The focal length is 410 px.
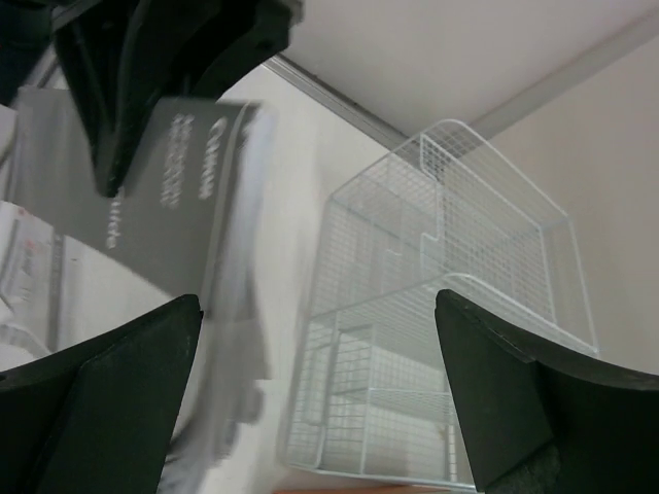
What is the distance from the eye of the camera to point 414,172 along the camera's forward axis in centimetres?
86.9

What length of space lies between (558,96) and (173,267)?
32.78 inches

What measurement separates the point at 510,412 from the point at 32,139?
322mm

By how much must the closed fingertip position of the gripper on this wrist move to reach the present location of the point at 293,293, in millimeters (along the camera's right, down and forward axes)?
(-47, 42, 419)

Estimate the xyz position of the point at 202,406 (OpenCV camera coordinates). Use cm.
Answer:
(-5.1, 6.1, 15.9)

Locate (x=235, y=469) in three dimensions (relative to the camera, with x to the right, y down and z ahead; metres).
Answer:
(-0.105, 0.239, 0.439)

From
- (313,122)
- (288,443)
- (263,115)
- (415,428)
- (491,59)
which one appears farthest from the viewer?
(491,59)

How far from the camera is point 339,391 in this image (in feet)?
1.827

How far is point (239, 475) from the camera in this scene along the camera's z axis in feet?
1.444

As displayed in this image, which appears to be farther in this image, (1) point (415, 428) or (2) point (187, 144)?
(1) point (415, 428)

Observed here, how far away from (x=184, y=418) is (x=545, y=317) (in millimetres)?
594

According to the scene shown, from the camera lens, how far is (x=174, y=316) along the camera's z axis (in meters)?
0.126

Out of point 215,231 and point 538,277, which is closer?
point 215,231

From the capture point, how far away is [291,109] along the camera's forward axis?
696 millimetres

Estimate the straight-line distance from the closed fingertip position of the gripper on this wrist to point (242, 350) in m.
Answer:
0.039

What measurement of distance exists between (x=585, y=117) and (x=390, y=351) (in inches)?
20.78

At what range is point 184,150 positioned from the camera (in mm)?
169

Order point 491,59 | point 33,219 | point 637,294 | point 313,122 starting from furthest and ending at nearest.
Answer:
point 491,59, point 313,122, point 637,294, point 33,219

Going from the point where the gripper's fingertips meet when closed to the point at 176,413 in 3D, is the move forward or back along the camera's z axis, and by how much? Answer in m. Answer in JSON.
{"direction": "back", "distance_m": 0.023}

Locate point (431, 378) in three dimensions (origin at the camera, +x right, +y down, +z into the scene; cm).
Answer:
(16.9, 21.6, 68.3)

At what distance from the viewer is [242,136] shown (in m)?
0.147

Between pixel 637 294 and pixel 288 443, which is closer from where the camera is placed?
pixel 288 443

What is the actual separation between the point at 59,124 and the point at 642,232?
2.253ft

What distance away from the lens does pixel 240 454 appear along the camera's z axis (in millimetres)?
449

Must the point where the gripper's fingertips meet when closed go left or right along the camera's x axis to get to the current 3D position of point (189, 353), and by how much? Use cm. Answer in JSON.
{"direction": "left", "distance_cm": 4.3}

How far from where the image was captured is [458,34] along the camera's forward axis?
0.735 m

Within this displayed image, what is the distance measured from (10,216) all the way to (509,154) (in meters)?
0.806
